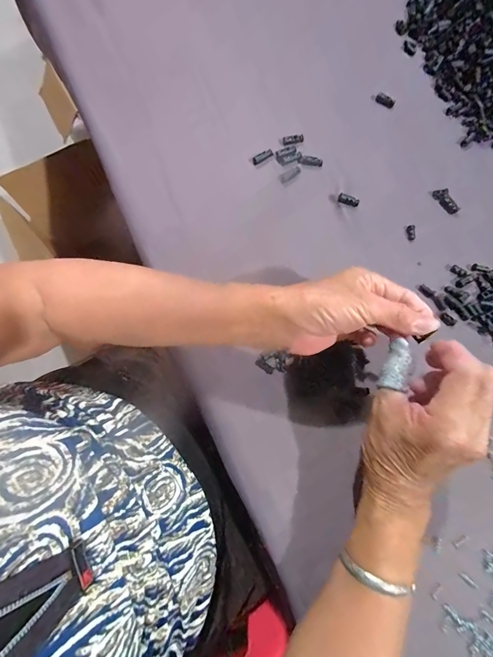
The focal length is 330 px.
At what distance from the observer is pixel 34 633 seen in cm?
17.6

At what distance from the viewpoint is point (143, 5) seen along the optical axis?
0.696 m

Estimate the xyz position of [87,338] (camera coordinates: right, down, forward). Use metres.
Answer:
(-0.140, 0.009, 0.296)

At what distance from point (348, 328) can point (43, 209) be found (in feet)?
2.462

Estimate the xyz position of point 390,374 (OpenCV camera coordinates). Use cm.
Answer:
(11.0, 3.5, 25.5)

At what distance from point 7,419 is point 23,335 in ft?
0.237

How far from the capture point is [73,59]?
759 millimetres

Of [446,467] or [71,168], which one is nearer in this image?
[446,467]

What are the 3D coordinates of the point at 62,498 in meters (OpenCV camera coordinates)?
(-0.121, 0.112, 0.221)

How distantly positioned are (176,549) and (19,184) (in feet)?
2.388

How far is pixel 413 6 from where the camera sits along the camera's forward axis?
0.472m

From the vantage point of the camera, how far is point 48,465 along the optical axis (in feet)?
0.742

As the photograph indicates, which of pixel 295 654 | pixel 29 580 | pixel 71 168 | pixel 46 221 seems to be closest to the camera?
pixel 29 580

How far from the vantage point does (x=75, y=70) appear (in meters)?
0.778

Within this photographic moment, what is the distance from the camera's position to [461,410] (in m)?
0.217

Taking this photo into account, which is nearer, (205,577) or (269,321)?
(269,321)

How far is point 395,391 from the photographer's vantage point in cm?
25.4

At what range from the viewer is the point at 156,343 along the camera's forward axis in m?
0.306

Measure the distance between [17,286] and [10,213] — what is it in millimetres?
586

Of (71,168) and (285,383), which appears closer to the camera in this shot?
(285,383)

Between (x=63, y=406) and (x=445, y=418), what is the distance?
323 millimetres

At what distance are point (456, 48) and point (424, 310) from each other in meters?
0.398

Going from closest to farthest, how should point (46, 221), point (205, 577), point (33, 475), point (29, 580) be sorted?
point (29, 580)
point (33, 475)
point (205, 577)
point (46, 221)
